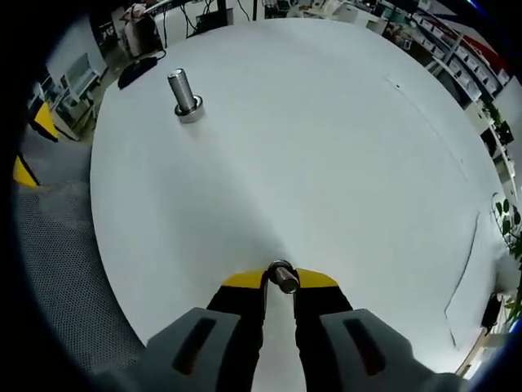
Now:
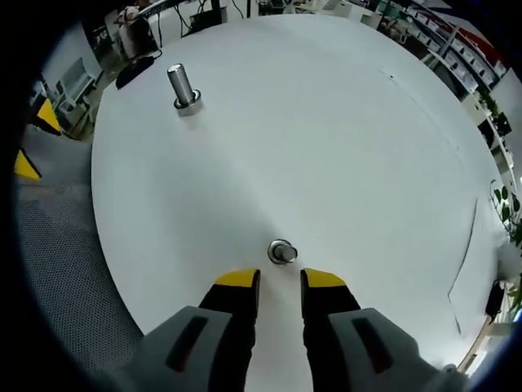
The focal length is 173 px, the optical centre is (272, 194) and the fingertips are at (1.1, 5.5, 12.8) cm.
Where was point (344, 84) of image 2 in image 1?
[349, 93]
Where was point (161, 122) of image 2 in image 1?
[163, 126]
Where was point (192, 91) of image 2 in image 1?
[193, 98]
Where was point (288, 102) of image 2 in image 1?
[292, 111]
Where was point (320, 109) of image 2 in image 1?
[324, 119]
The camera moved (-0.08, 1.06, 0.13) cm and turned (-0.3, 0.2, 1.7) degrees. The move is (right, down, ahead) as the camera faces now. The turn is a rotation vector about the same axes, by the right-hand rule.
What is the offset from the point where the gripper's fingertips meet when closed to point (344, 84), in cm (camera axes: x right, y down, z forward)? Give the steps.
In image 1: (349, 93)
Lens distortion: too large to triangulate
Estimated depth ≈ 21.4 cm
Right of the camera ≈ 11.3 cm
Down from the camera ≈ -17.3 cm
Offset = (right, down, depth) - fingertips = (11.3, -17.3, 21.4) - (1.1, 5.5, 12.8) = (10.2, -22.8, 8.6) cm
If I closed now, would that point be between the fingertips? no
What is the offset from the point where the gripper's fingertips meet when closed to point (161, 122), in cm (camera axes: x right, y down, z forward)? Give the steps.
In image 1: (163, 126)
Lens distortion: too large to triangulate
Estimated depth ≈ 17.8 cm
Right of the camera ≈ -14.6 cm
Down from the camera ≈ -9.5 cm
Offset = (right, down, depth) - fingertips = (-14.6, -9.5, 17.8) - (1.1, 5.5, 12.8) = (-15.7, -15.0, 5.0) cm
If I closed now, would that point be between the fingertips? no
